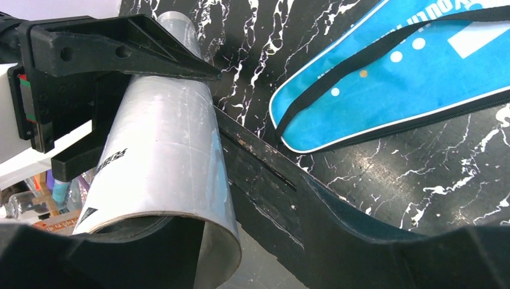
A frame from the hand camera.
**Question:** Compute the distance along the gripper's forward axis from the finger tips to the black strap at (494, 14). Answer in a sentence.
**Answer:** The fingertips would come level with the black strap at (494, 14) after a forward move of 17.6 centimetres.

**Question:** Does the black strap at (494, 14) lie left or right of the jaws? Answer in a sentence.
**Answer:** The black strap at (494, 14) is positioned to the gripper's right.

